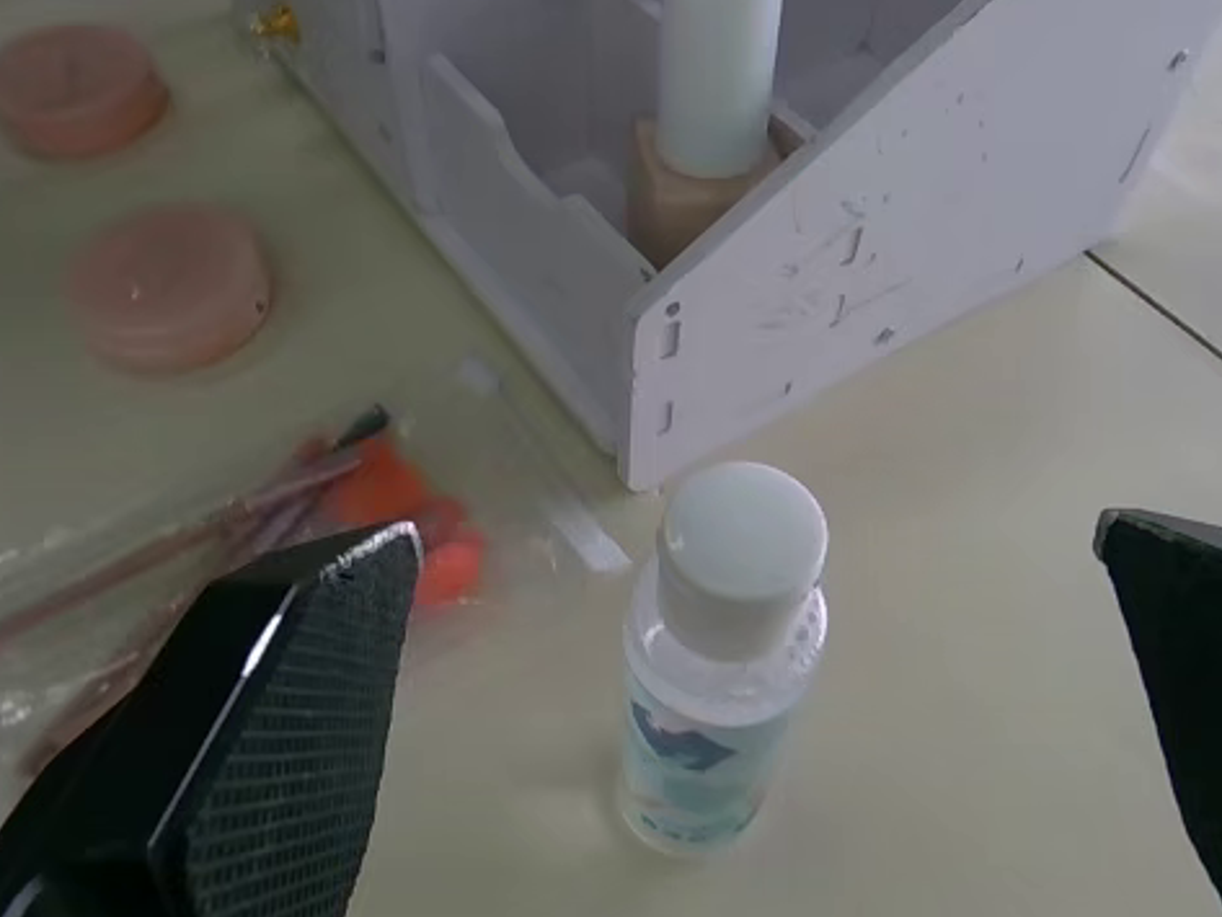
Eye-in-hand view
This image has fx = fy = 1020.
> Imagine looking back at the camera from the far side of the scene. Would the pink disc be on your right or left compared to the white cap @ (x=742, y=533)?
a. left b. right
b. right
> Suppose the camera faces due south. Is the white cap @ (x=742, y=533) on the east or west side of the pink disc?
a. east b. west
b. west
> Which item needs a wide doorway for the arm to carry it through, the white cap @ (x=742, y=533) or the pink disc?
a. the white cap b. the pink disc
b. the pink disc
> Would a line sliding down from the top of the photo reach the pink disc before the white cap @ (x=742, y=533)?
a. no b. yes
b. yes
> In the sentence 'the white cap @ (x=742, y=533) is ___ than the pink disc', which word makes the sentence false, smaller or bigger?
a. bigger b. smaller
a. bigger
